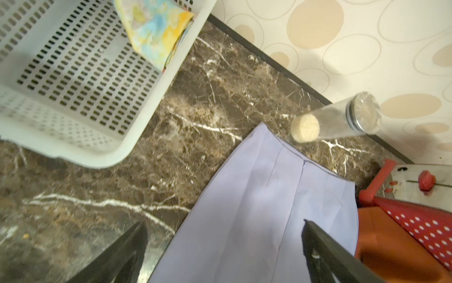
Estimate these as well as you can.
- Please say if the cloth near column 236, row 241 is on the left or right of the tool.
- Right, judging by the image.
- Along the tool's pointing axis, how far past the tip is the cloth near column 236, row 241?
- 0.141 meters.
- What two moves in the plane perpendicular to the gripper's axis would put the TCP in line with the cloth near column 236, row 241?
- Shift 0.025 meters right and 0.231 meters down.
